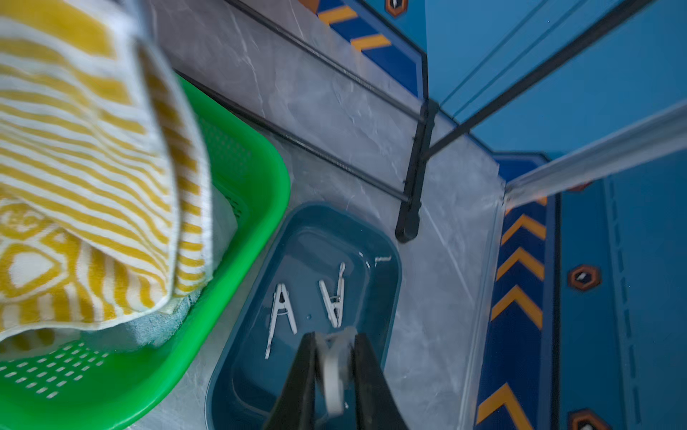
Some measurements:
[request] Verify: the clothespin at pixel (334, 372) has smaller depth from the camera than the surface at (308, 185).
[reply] Yep
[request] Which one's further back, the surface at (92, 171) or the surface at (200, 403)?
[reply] The surface at (200, 403)
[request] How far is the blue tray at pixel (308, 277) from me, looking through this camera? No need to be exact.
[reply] 331 mm
